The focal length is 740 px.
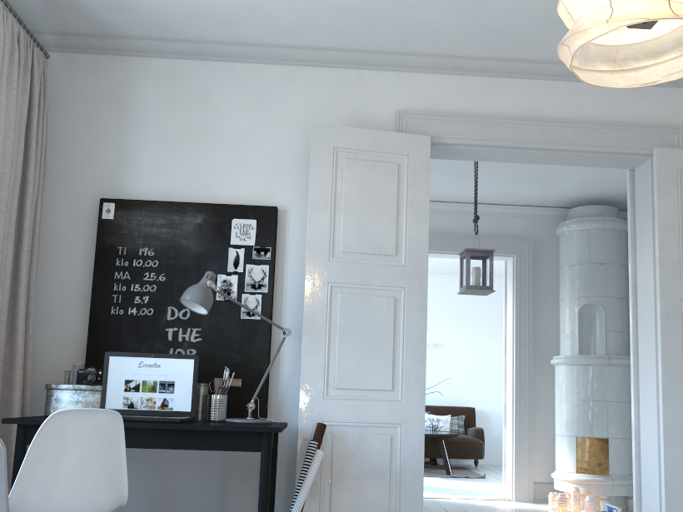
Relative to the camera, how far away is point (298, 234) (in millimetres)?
4066

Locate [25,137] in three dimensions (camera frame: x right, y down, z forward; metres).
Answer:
(-1.61, -0.60, 3.82)

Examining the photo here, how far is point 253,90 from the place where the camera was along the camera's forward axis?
4214 millimetres

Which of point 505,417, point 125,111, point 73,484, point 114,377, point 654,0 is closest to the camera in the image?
point 654,0

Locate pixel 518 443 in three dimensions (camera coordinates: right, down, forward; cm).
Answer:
(166, 175, 680)

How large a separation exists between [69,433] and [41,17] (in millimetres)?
2432

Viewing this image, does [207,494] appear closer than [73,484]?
No

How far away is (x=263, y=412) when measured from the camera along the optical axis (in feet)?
12.5

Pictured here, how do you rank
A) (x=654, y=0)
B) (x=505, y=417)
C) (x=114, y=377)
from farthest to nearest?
(x=505, y=417), (x=114, y=377), (x=654, y=0)

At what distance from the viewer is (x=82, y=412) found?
101 inches

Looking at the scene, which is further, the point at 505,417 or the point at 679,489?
the point at 505,417

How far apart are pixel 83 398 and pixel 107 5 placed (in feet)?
6.47

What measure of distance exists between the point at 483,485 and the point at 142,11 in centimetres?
614

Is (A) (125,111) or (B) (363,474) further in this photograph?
(A) (125,111)

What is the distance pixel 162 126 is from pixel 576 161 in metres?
2.38

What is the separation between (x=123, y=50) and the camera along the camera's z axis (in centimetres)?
420

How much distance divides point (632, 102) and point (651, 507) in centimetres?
228

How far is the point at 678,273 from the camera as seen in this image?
4007mm

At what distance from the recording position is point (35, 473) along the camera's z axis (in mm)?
2527

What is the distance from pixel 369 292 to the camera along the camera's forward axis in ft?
12.8

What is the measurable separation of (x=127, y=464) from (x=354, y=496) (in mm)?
1183

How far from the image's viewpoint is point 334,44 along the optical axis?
4132 millimetres

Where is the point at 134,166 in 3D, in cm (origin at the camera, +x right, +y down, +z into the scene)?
(-114, -49, 411)
